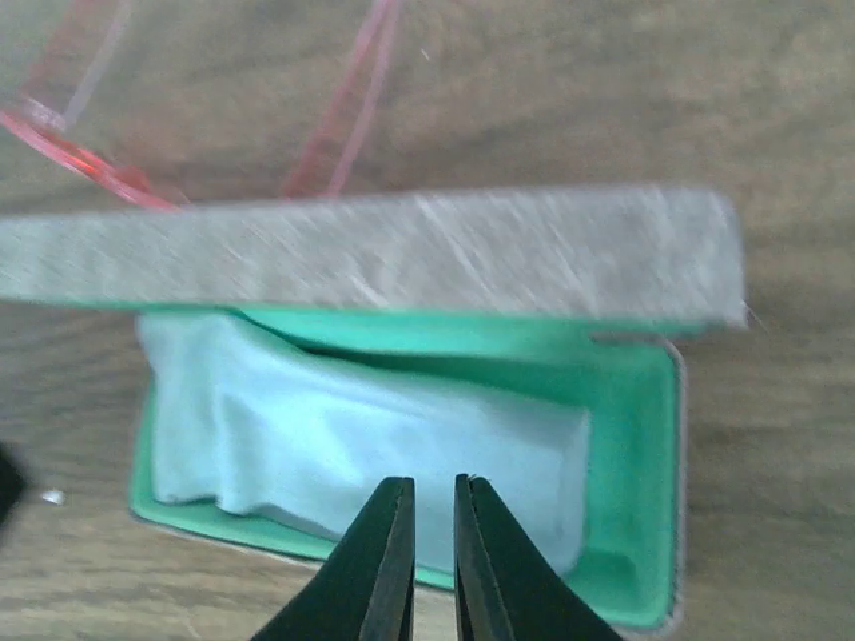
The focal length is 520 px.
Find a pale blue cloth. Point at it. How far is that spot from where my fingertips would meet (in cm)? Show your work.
Where the fingertips would meet: at (433, 508), depth ≈ 9.5 cm
Pale blue cloth: at (283, 433), depth ≈ 16.3 cm
Forward = object depth - fingertip depth = 16.3 - 9.5 = 6.8 cm
Right of the fingertips ≈ -4.6 cm
Down from the fingertips ≈ 0.1 cm
Total distance = √(forward² + right² + down²) = √(6.8² + (-4.6)² + 0.1²) = 8.2 cm
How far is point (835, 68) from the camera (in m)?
0.139
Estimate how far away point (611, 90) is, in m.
0.160
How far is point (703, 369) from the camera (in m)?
0.134
